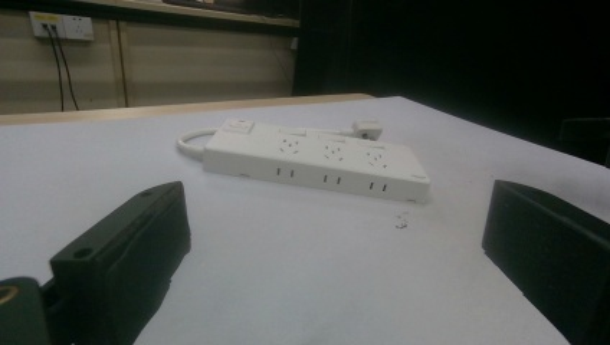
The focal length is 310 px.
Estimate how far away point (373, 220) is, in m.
0.262
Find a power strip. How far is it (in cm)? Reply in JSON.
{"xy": [282, 154], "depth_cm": 29.3}
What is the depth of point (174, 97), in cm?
152.1
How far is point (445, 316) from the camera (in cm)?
18.5
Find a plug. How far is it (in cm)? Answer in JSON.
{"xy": [367, 128], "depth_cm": 38.4}
